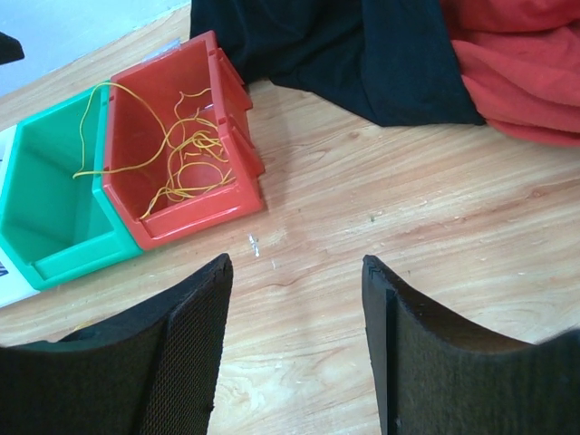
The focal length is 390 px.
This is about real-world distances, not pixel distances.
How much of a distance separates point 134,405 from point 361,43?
15.71 inches

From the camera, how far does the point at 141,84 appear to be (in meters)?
0.41

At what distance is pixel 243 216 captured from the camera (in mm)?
369

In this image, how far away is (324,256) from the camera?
320 millimetres

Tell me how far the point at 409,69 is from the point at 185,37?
14.00 inches

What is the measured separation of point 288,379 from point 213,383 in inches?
7.19

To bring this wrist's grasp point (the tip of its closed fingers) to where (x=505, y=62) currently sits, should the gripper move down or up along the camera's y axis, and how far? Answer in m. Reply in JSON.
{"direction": "up", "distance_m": 0.113}

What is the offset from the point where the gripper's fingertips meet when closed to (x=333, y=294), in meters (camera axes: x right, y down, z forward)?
(0.032, 0.041, 0.155)

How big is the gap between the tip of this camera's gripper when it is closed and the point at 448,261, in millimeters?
174

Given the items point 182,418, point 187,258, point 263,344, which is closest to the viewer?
point 182,418

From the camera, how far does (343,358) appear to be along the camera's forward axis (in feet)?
0.92

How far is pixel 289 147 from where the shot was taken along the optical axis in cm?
38.3

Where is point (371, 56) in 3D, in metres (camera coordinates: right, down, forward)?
(0.067, -0.133, 0.316)

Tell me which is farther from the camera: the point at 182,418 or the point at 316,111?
the point at 316,111

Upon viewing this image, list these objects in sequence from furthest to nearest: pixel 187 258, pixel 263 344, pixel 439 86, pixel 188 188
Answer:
pixel 188 188 > pixel 187 258 > pixel 263 344 > pixel 439 86

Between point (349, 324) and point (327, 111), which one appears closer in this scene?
point (349, 324)

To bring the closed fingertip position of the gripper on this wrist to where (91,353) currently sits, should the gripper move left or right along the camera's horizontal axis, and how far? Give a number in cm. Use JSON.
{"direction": "left", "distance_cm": 3.2}

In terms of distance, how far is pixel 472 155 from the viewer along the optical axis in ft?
1.01

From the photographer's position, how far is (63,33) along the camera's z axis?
581 millimetres

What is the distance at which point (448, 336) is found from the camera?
0.235 feet

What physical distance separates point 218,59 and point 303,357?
0.885ft

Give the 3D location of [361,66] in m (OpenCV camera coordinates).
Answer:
(0.064, -0.134, 0.341)

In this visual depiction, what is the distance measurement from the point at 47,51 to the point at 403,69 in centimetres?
56.1

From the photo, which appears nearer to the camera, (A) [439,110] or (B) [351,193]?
(A) [439,110]

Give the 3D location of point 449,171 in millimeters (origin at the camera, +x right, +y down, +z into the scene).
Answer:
(131, -37, 309)

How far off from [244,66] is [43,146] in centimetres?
24.1

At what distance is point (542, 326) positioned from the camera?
0.789ft
